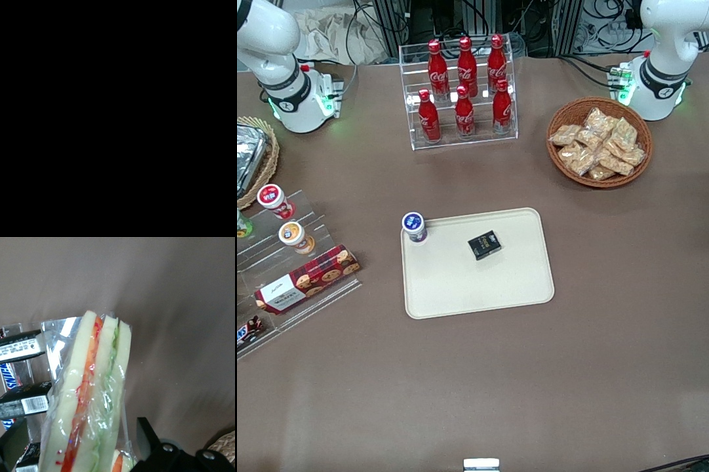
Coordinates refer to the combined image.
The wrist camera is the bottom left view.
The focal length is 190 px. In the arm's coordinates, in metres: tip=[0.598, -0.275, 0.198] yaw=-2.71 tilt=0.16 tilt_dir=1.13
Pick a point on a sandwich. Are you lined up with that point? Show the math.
Sandwich: at (88, 398)
Going straight down, the gripper lands at: (83, 419)
Gap right in the image ≈ 0.006 m
Gap up in the image ≈ 0.023 m
Image right, in the arm's axes = (cos(yaw), sin(yaw)) = (cos(-2.71), sin(-2.71)) = (-0.908, -0.418)
Image up, in the arm's axes = (-sin(yaw), cos(yaw)) = (0.418, -0.908)
Move = gap right * image right + gap up * image up = 0.006 * (-0.908, -0.418) + 0.023 * (0.418, -0.908) = (0.004, -0.023) m
New position = tip + move = (0.598, -0.275) + (0.004, -0.023) = (0.602, -0.298) m
Distance to move = sqrt(0.004^2 + (-0.023)^2) = 0.023 m
Lined up (within 0.02 m)? 0.023 >= 0.02, so no
